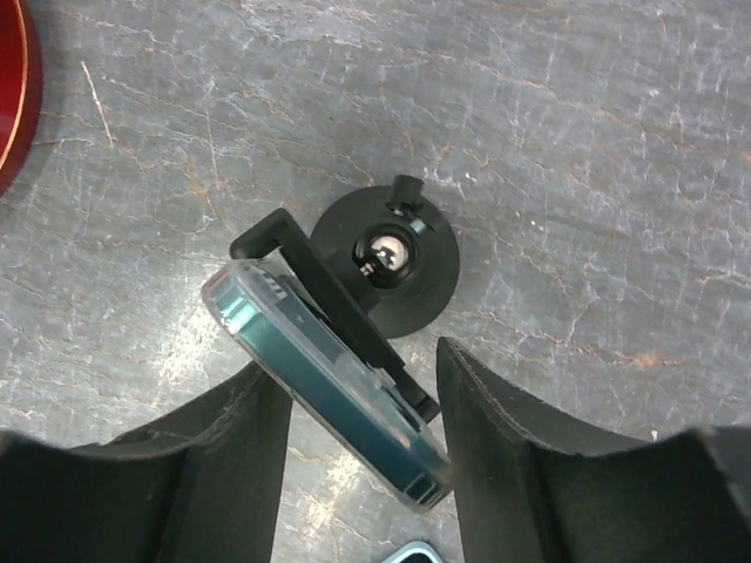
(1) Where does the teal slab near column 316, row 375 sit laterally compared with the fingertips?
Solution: For the teal slab near column 316, row 375: 1.1 cm left.
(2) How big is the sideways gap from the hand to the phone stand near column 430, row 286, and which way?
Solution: 4.4 cm right, roughly.
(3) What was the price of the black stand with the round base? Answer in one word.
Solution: Unknown
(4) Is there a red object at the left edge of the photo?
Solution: Yes, part of a red object shows at the upper left edge.
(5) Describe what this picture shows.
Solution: Seen from above, two black gripper fingers are around a teal, clear-edged slab next to a black holder with a round base on a grey, marbled surface, with part of a red object at the upper left.
